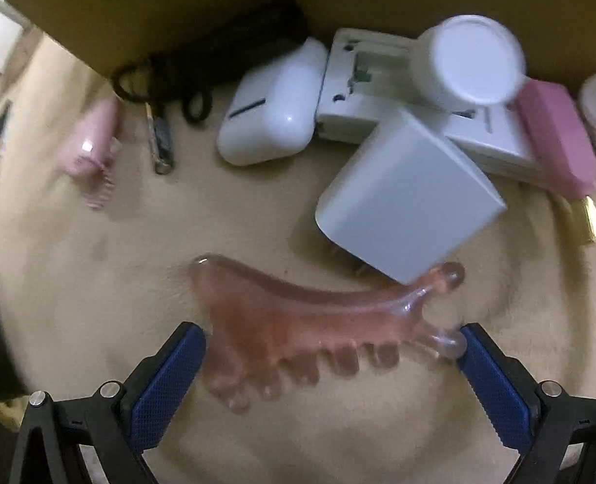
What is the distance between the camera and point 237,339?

3.5 inches.

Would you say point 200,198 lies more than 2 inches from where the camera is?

Yes.

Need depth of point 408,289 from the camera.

3.3 inches.

